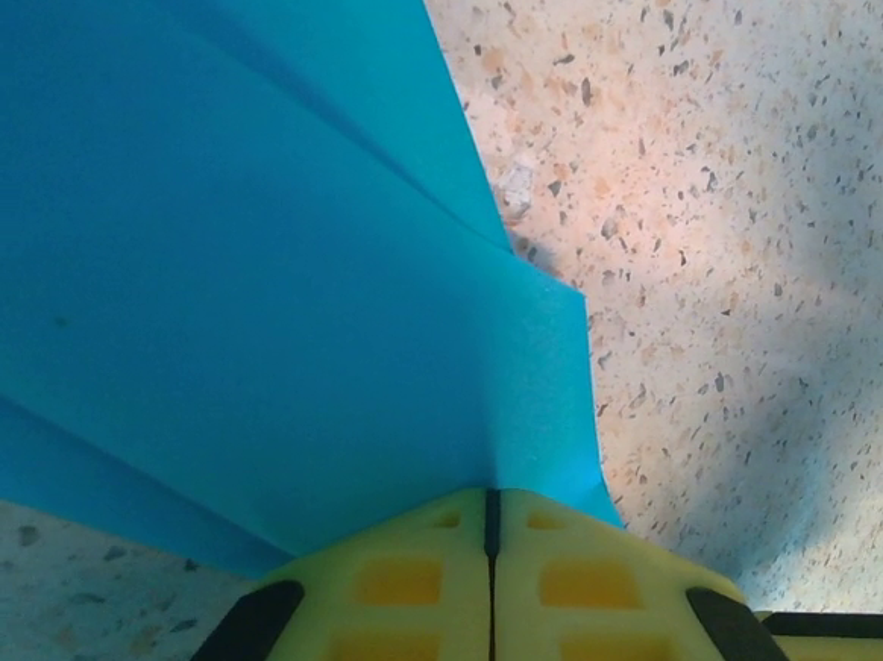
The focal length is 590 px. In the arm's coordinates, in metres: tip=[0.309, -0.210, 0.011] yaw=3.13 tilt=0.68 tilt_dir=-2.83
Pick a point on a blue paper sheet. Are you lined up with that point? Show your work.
Blue paper sheet: pixel (275, 332)
Going straight down, the gripper lands at: (493, 518)
Error right in the picture ~ -0.030 m
Error up in the picture ~ 0.037 m
Picture right, in the arm's axes = (cos(yaw), sin(yaw)) = (cos(3.13), sin(3.13)) = (-1.000, 0.012)
Picture up, in the arm's axes = (-sin(yaw), cos(yaw)) = (-0.012, -1.000)
Move = error right * picture right + error up * picture up = -0.030 * (-1.000, 0.012) + 0.037 * (-0.012, -1.000) = (0.030, -0.037) m
Goal = tip + move = (0.309, -0.210) + (0.030, -0.037) = (0.339, -0.247) m
Length of the move = sqrt(0.030**2 + (-0.037)**2) = 0.048 m
Lined up (within 0.02 m)? 0.048 >= 0.02, so no
